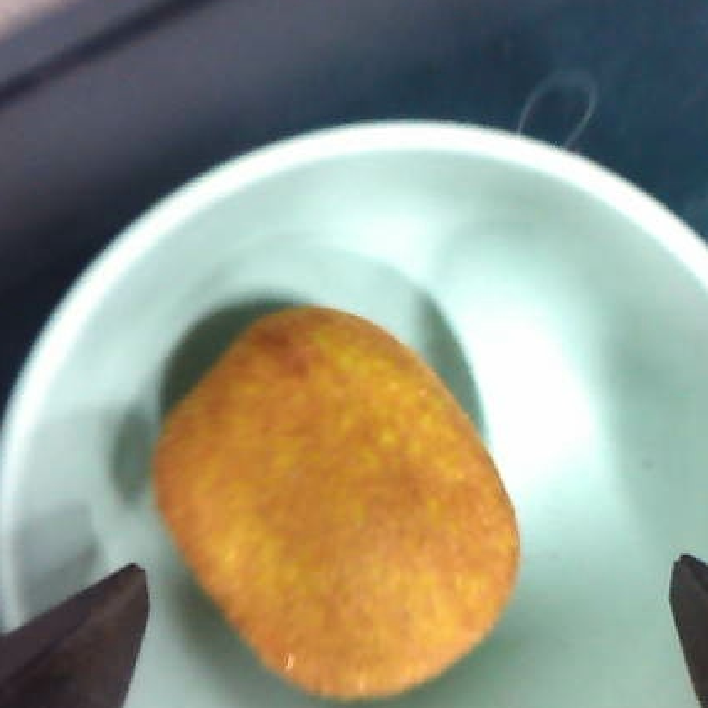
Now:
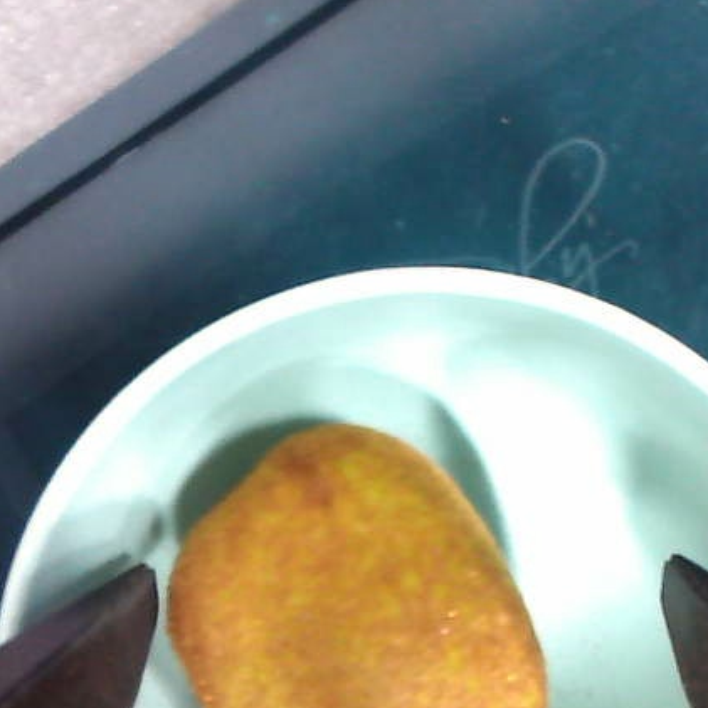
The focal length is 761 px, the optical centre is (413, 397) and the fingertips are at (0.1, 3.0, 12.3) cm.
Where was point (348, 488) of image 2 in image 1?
[322, 356]
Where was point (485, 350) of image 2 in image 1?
[469, 234]
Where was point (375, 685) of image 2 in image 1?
[363, 535]
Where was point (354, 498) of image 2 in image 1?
[328, 365]
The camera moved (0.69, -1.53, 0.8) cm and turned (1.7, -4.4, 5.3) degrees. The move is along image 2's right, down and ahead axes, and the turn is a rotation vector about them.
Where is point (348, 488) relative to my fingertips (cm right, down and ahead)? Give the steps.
Same point in image 1: (322, 356)
Lens distortion: small
With the camera's turn undone = (322, 356) rotated by (-1.7, 4.4, -5.3) degrees = (379, 385)
Shift in y = 385 − 488 = -103 px
Pixels from centre = 385 − 397 = -12 px
Depth = (focal length × move down − pixels from centre × move ahead) ÷ shift = (761 × (-1.53) − (-12) × 0.8) ÷ (-103) = (-1164.33 − (-9.6)) ÷ (-103) = -1154.73 ÷ (-103) = 11.2 cm
Right of the camera = (x − centre x) × depth ÷ focal length = (348 − 413) × 11.2 ÷ 761 = -1.0 cm
Down from the camera = (y − centre y) × depth ÷ focal length = (488 − 397) × 11.2 ÷ 761 = 1.3 cm
Offset = (right, down, depth) − fingertips = (-1.0, 1.3, 11.2) − (0.1, 3.0, 12.3) = (-1.1, -1.7, -1.1) cm
Between the fingers? no
